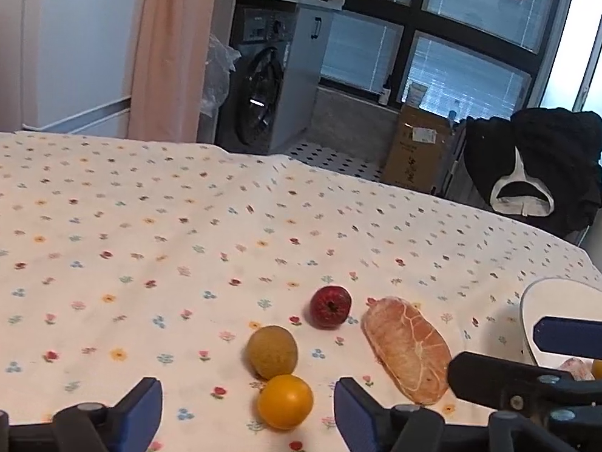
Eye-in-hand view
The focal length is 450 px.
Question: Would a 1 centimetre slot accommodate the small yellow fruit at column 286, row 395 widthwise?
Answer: No

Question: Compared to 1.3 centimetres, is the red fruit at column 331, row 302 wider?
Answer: Yes

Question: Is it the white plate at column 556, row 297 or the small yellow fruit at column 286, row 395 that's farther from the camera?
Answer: white plate

